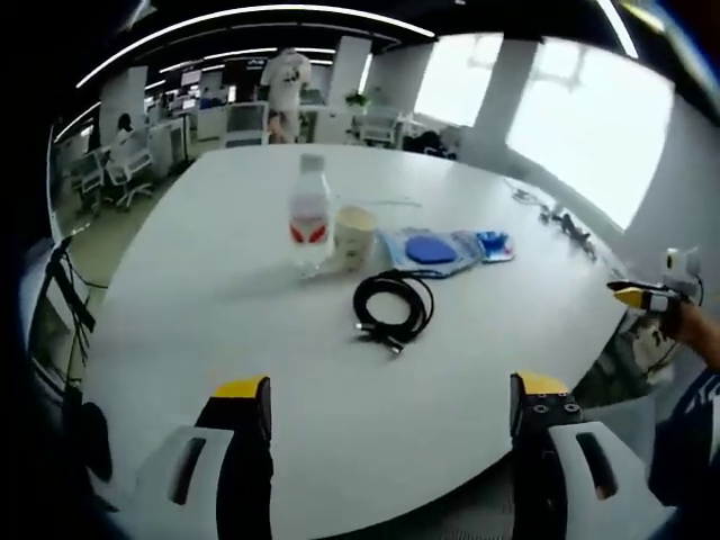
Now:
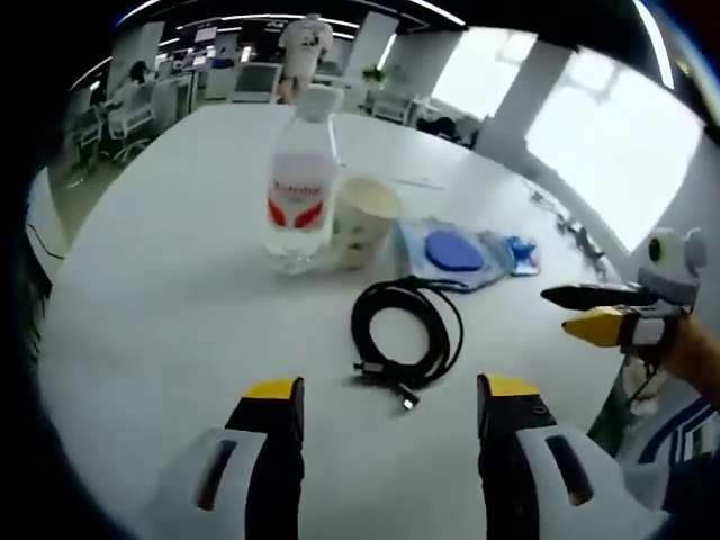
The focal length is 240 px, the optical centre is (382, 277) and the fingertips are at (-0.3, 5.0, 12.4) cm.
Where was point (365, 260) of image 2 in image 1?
[359, 263]
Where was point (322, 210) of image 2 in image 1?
[325, 231]
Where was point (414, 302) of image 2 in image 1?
[399, 287]
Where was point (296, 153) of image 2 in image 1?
[306, 196]
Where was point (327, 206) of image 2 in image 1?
[329, 229]
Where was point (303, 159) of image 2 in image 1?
[310, 199]
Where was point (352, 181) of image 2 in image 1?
[344, 209]
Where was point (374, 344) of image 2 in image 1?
[370, 314]
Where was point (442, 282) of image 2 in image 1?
[420, 272]
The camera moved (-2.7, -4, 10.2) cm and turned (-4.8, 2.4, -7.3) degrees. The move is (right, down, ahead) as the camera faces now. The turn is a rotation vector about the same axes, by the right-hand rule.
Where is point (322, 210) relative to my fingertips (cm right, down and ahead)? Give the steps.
In image 1: (325, 231)
Lens distortion: small
Corrected for the turn = (325, 231) rotated by (4.8, -2.4, 7.3) degrees = (321, 201)
Shift in y = 201 - 210 = -9 px, too small to triangulate
Estimated depth ≈ 18.8 cm
Right of the camera ≈ -5.0 cm
Down from the camera ≈ -5.5 cm
Offset = (right, down, depth) - fingertips = (-5.0, -5.5, 18.8) - (-0.3, 5.0, 12.4) = (-4.7, -10.5, 6.4) cm
Would closing now pinch that exact spot? no
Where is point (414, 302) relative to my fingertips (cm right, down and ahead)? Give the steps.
In image 1: (399, 287)
Lens distortion: small
Corrected for the turn = (399, 287) rotated by (4.8, -2.4, 7.3) degrees = (389, 268)
Shift in y = 268 - 302 = -34 px
Pixels from centre = 268 - 277 = -9 px
Depth = (focal length × move down - pixels from centre × move ahead) / shift = (240 × (-4) - (-9) × 10.2) / (-34) = (-960 - (-91.8)) / (-34) = -868.2 / (-34) = 25.5 cm
Right of the camera = (x - centre x) × depth / focal length = (414 - 382) × 25.5 / 240 = 3.4 cm
Down from the camera = (y - centre y) × depth / focal length = (302 - 277) × 25.5 / 240 = 2.7 cm
Offset = (right, down, depth) - fingertips = (3.4, 2.7, 25.5) - (-0.3, 5.0, 12.4) = (3.7, -2.3, 13.1) cm
Would closing now pinch that exact spot? no
